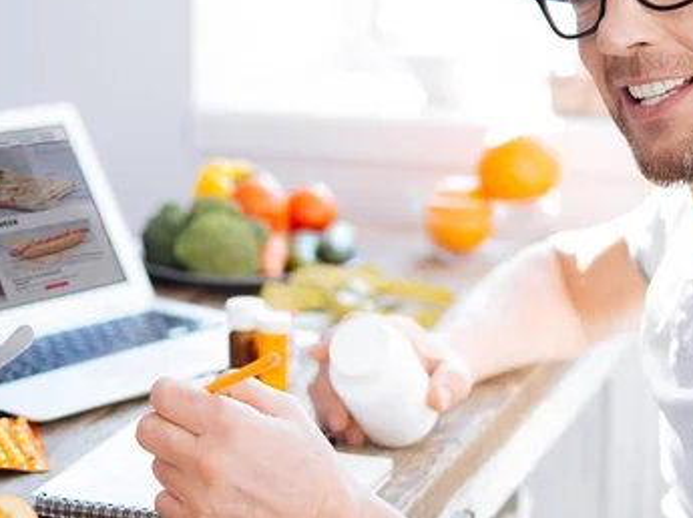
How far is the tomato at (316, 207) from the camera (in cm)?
196.5
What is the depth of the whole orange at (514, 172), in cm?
198.4
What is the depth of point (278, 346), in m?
1.316
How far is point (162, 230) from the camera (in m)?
1.829
